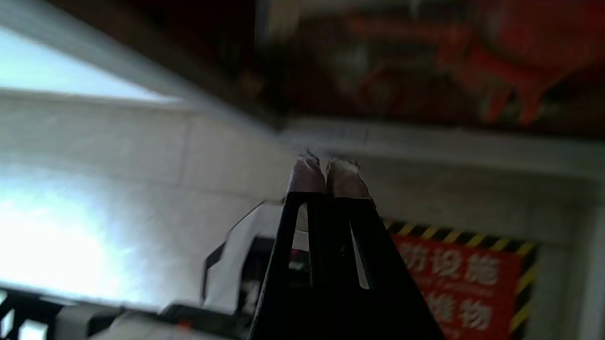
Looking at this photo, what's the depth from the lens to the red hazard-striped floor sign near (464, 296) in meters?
1.23
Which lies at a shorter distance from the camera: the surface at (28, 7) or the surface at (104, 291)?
surface at (28, 7)
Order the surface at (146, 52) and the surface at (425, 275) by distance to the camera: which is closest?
surface at (146, 52)
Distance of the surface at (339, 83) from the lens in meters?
0.39
